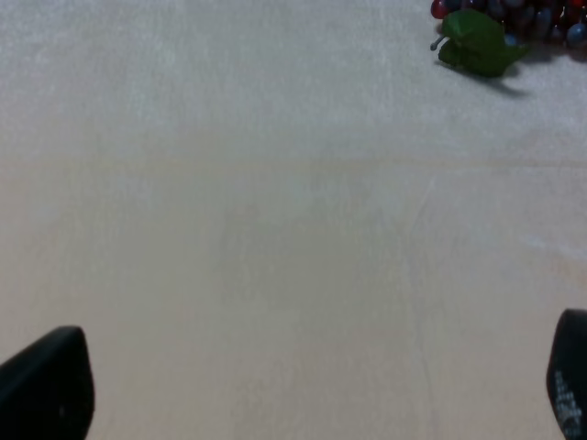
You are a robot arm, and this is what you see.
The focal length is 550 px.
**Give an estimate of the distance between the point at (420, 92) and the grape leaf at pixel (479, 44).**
Roughly 5.7 cm

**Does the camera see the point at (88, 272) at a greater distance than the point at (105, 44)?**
No

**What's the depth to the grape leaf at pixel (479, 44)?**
Roughly 43.6 cm

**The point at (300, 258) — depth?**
Roughly 37.0 cm

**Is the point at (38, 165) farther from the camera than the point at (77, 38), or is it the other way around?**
The point at (77, 38)

